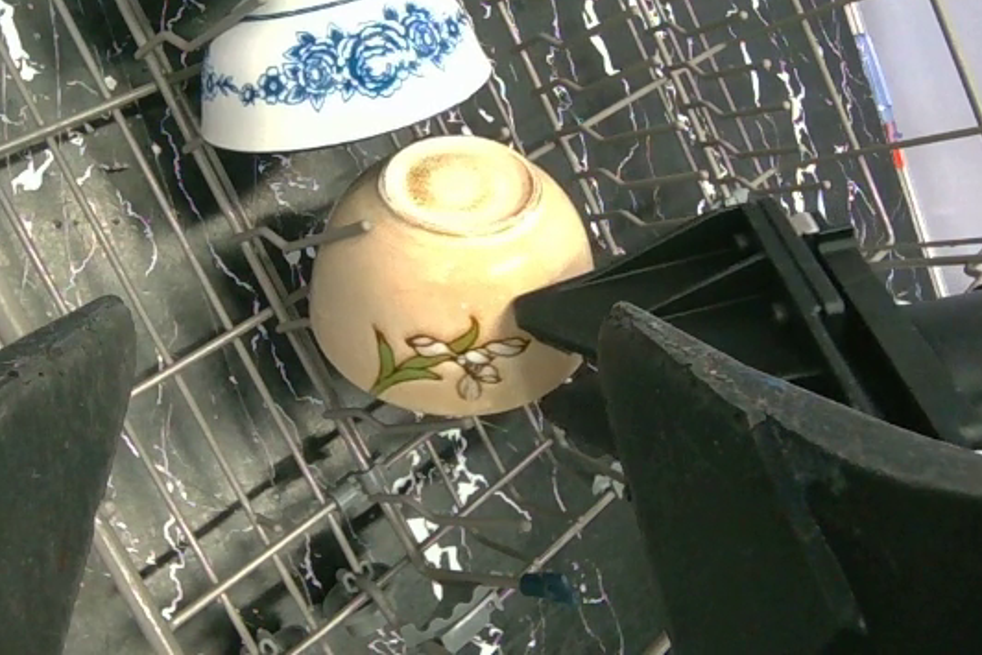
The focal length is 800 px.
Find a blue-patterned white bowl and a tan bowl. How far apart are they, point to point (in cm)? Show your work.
Blue-patterned white bowl: pixel (355, 56), depth ≈ 27.1 cm
Tan bowl: pixel (475, 238), depth ≈ 28.1 cm
Gap across the image ≈ 7.5 cm
Depth gap = 28.1 − 27.1 = 1.0 cm
Total distance = √(gap across the image² + depth gap²) = √(7.5² + 1.0²) = 7.6 cm
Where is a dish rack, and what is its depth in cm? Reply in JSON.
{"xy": [318, 521], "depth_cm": 38.0}
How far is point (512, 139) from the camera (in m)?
0.470
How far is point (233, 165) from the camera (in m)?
0.386
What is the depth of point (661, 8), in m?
0.549
